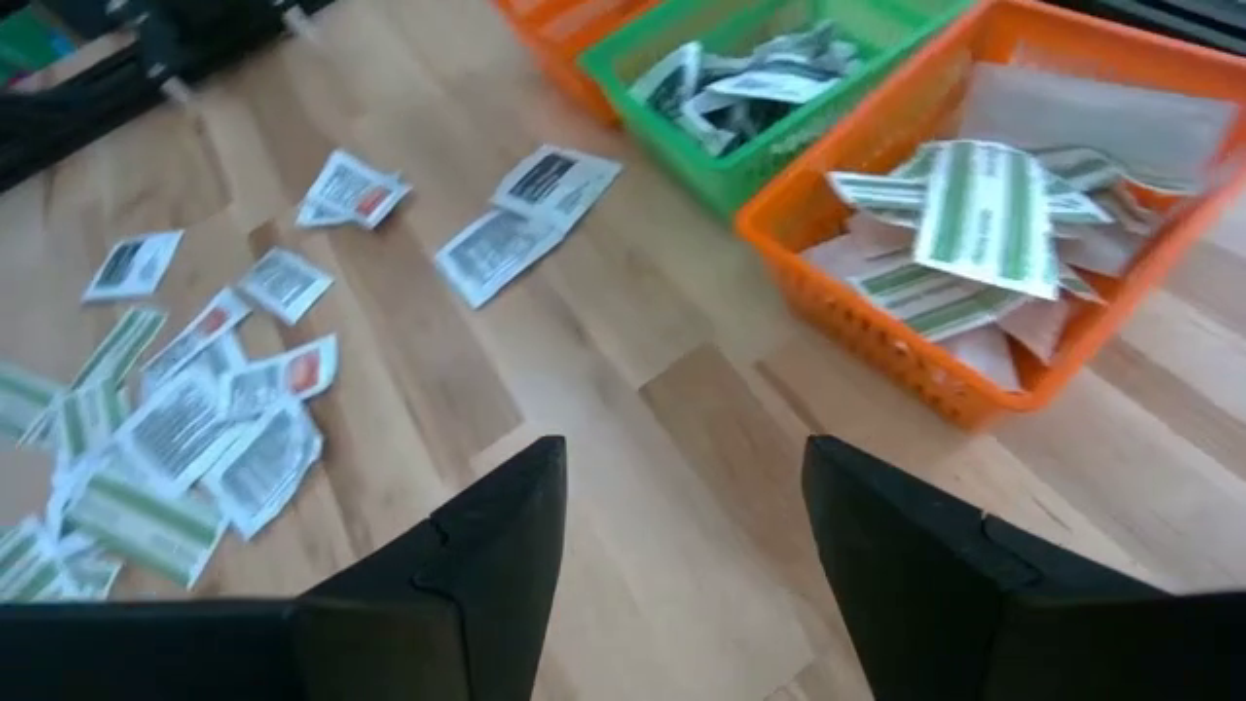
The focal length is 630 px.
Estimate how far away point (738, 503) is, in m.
0.228
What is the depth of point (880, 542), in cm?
7.9
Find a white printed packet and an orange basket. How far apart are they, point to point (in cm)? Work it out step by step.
White printed packet: pixel (283, 283), depth: about 34.8 cm
Orange basket: pixel (1026, 32), depth: about 24.4 cm
Difference in the image plane: about 35.9 cm
Depth difference = 34.8 - 24.4 = 10.4 cm
Straight-line distance = sqrt(difference in the image plane^2 + depth difference^2) = sqrt(35.9^2 + 10.4^2) = 37.4 cm
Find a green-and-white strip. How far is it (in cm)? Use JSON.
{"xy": [158, 528], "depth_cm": 28.3}
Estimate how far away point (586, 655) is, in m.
0.214
